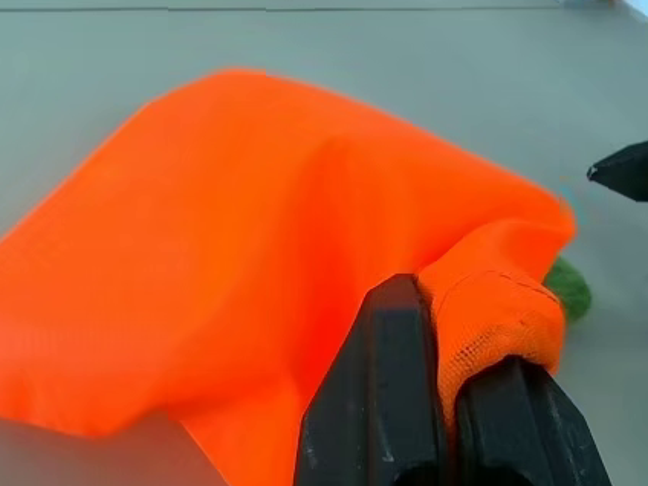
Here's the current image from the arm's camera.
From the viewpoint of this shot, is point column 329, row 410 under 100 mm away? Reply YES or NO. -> YES
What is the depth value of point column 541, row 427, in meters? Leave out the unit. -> 0.061
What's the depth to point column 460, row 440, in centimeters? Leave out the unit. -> 6.2
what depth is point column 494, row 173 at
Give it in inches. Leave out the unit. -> 4.5
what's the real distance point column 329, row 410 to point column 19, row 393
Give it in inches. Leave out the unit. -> 4.0
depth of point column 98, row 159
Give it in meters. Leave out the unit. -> 0.190
